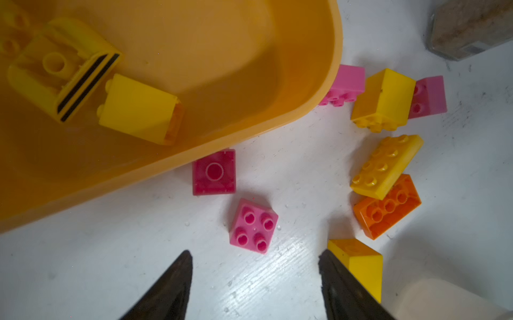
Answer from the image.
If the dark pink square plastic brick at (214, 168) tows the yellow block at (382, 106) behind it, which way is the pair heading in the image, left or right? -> left
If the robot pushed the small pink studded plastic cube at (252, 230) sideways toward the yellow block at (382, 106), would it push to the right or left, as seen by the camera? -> right
